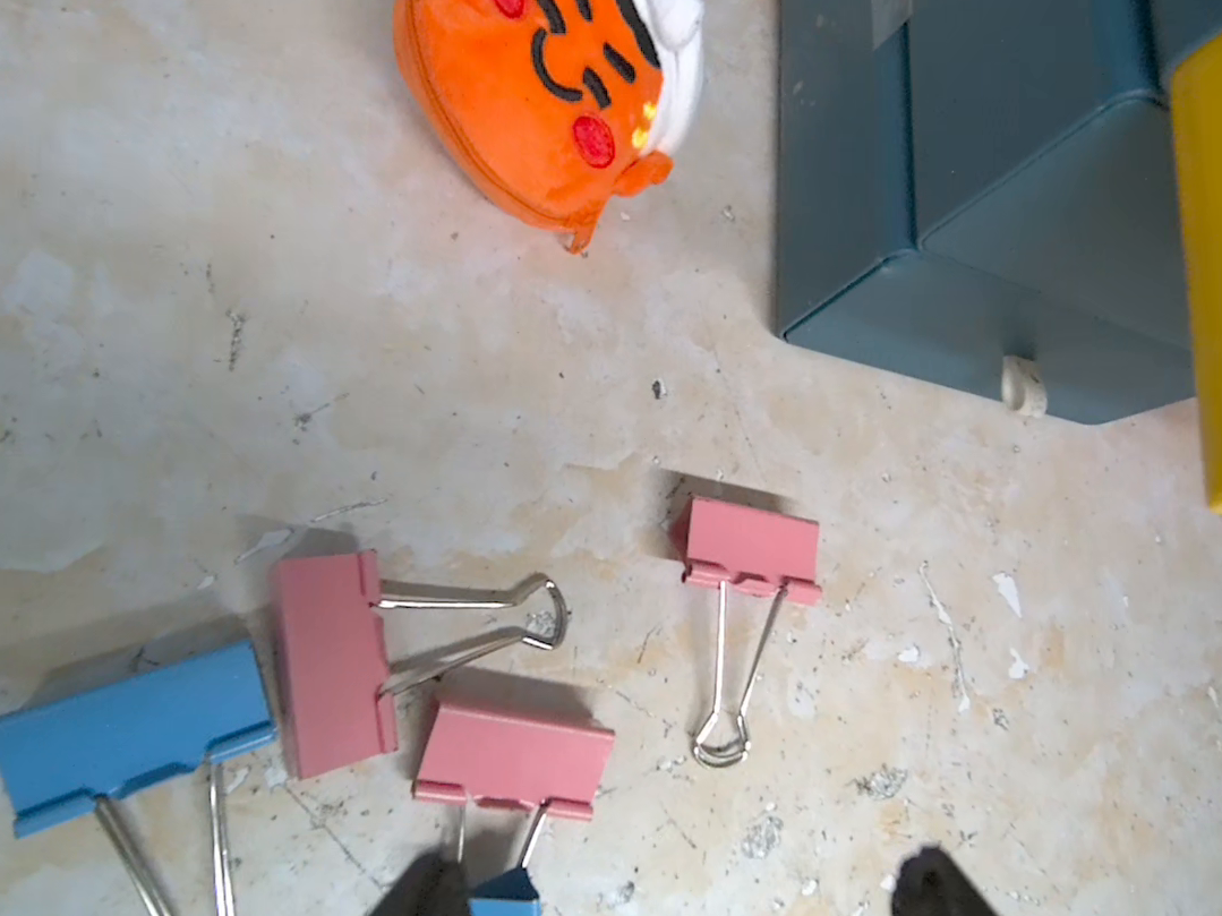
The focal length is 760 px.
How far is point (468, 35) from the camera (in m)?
0.208
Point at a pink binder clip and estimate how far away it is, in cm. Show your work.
Position in the image: (340, 685)
Endpoints: (277, 670), (559, 642)
Apparent size = sqrt((559 - 277)**2 + (670 - 642)**2) = 283 px
Physical size ~ 7.6 cm
Depth = focal length * physical size / apparent size = 760 * 7.6 / 283 = 20.4 cm
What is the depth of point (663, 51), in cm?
24.0
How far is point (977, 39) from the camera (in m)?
0.216
